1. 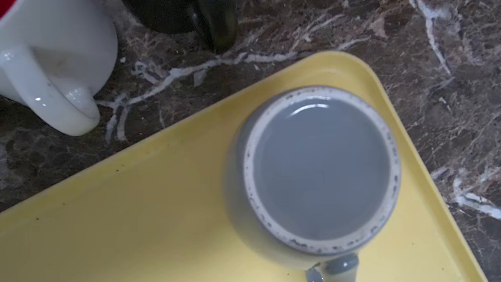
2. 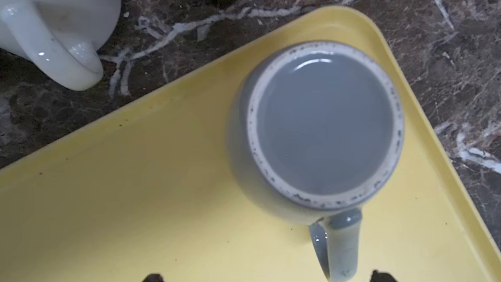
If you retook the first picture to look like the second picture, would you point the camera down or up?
Down.
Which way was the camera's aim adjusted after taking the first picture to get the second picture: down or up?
Down.
